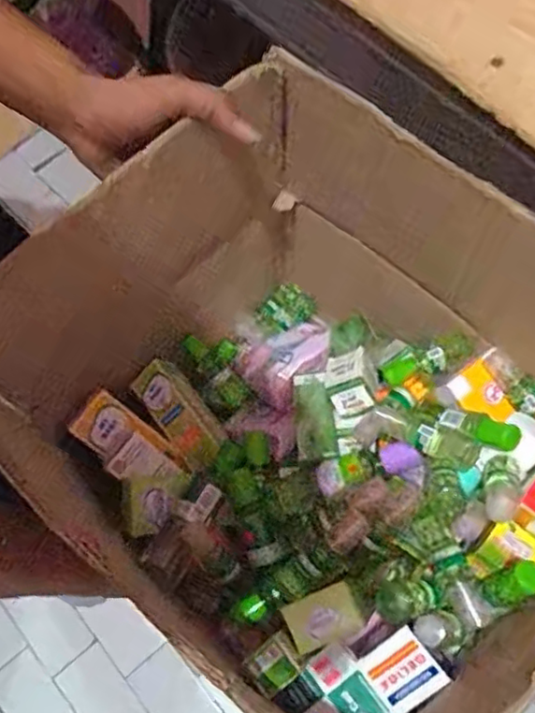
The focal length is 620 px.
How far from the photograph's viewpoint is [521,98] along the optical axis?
0.387m

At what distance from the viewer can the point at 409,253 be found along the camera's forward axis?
18.78 inches

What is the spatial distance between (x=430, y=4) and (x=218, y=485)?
344mm

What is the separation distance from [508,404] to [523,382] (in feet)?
0.067

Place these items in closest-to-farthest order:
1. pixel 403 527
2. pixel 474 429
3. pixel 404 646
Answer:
pixel 404 646 → pixel 403 527 → pixel 474 429

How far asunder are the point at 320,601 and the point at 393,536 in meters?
0.071

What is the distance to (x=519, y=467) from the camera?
43.0 centimetres

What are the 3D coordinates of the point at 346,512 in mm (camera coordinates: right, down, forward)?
(53, 105, 404)

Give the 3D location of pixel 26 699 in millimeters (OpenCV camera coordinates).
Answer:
(-407, 578, 965)

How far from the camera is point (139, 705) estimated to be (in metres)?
0.947

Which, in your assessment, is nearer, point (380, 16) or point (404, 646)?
point (404, 646)

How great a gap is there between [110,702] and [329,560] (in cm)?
77.8

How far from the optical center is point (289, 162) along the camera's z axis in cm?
49.6

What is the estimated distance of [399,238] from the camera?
18.57 inches

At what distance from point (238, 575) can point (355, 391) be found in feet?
0.539

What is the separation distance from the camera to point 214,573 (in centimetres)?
44.7

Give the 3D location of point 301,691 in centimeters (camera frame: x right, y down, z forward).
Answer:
(2.2, 21.3, 36.9)

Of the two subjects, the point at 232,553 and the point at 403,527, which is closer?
the point at 403,527

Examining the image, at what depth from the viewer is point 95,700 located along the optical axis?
37.60 inches

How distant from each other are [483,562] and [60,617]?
858 mm

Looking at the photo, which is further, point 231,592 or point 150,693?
point 150,693

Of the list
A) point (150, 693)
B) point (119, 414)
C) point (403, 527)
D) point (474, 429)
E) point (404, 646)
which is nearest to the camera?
point (404, 646)

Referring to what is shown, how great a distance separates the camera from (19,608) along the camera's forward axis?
101.4 centimetres
